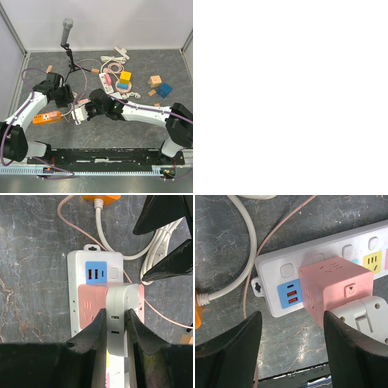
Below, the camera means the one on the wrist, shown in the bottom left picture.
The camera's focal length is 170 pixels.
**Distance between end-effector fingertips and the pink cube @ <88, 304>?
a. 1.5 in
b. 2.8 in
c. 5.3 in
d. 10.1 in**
b

